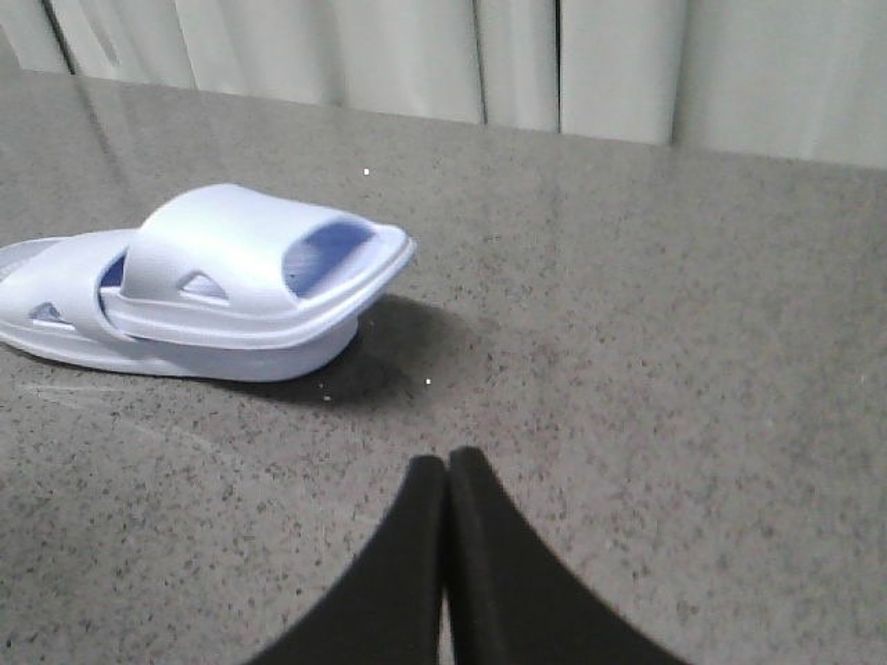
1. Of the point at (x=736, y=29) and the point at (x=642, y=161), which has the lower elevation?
The point at (x=642, y=161)
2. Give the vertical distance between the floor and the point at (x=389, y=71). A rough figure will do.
0.04 m
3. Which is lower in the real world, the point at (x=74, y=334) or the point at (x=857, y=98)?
The point at (x=74, y=334)
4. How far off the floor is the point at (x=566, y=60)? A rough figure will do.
0.06 m
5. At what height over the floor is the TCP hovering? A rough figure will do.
0.14 m
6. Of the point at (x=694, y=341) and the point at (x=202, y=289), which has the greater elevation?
The point at (x=202, y=289)
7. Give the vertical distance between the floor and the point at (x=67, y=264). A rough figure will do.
0.05 m
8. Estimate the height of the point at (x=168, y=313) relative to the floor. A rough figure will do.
0.05 m
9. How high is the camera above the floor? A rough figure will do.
0.24 m
